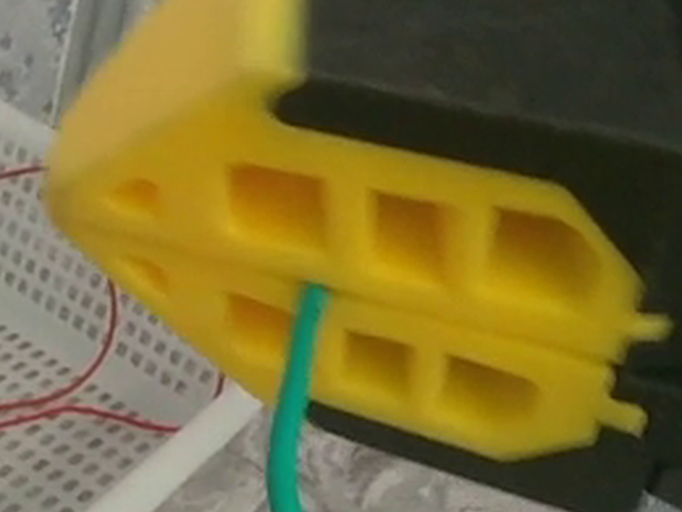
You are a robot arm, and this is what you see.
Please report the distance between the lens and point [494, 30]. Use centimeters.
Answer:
Roughly 8.6 cm from the viewpoint.
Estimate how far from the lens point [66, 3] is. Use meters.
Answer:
Around 0.758 m.
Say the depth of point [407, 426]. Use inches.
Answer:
Maybe 4.4 in.
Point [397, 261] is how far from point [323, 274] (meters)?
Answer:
~0.007 m
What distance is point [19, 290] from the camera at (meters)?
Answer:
I'd say 0.599 m.
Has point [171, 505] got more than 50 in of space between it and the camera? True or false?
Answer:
False.
